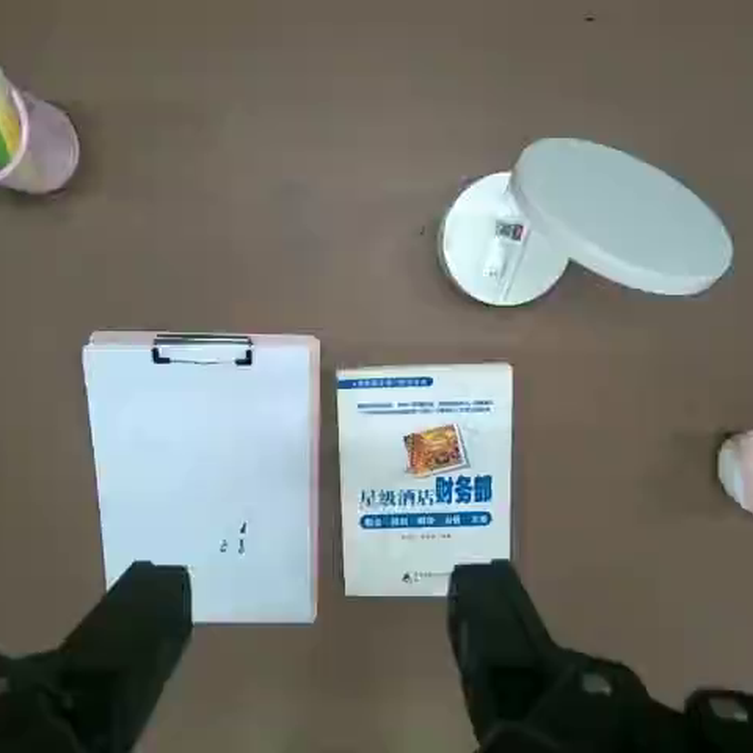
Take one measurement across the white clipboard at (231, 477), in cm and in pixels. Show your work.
Actual span ≈ 22.2 cm
Edges: (96, 476), (316, 478)
Span in the image = √((316 - 96)² + (478 - 476)²) = 220 px
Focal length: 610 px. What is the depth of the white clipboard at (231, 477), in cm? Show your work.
Distance from the camera = focal length × actual span / span in the image = 610 × 22.2 / 220 = 61.6 cm
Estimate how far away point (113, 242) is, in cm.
56.8
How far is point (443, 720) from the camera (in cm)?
68.1
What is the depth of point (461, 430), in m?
0.595
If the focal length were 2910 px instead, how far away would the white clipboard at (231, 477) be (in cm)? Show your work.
Distance from the camera = focal length × actual span / span in the image = 2910 × 22.2 / 220 = 293.6 cm
